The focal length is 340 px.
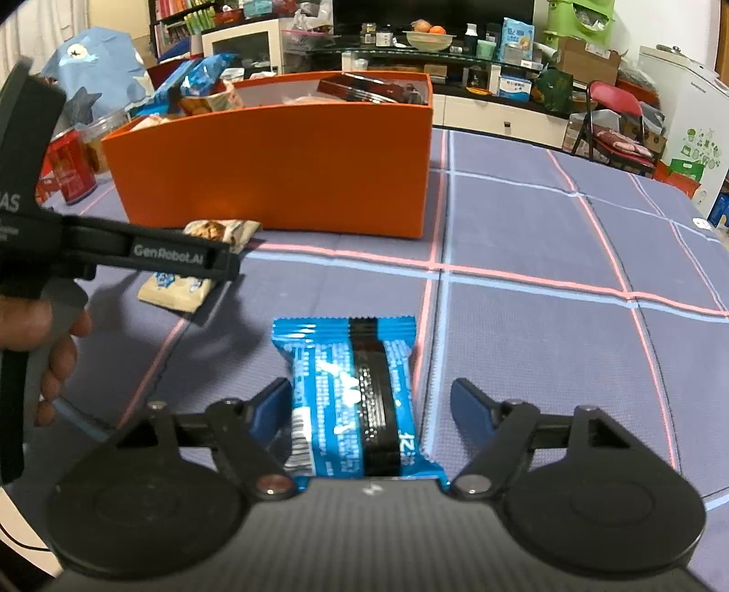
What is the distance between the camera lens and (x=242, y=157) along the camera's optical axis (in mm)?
214

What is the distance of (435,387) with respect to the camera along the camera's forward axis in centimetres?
16.7

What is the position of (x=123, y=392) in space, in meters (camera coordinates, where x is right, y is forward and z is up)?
(-0.151, 0.156, -0.053)

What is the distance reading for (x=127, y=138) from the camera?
20.1 centimetres

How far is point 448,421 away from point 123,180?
32.4cm

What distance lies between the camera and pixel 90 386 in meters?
0.15

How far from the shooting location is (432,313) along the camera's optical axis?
7.96 inches

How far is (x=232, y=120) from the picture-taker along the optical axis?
19.2 centimetres

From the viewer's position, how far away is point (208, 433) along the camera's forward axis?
0.08m

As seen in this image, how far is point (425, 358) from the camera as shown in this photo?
0.18 m

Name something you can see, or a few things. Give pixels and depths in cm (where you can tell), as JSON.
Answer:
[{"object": "tablecloth", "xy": [547, 342], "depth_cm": 18.6}, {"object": "cookie packet", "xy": [182, 285]}]

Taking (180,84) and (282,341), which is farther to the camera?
(180,84)

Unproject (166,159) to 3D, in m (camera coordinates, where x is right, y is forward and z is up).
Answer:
(-0.167, 0.216, 0.115)

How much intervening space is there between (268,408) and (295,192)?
17.2cm

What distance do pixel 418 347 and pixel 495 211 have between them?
0.556 feet

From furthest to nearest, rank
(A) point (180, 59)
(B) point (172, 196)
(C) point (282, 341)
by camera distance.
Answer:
(A) point (180, 59), (B) point (172, 196), (C) point (282, 341)

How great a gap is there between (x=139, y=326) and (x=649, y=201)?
23.03 inches

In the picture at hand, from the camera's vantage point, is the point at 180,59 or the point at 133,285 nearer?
the point at 133,285
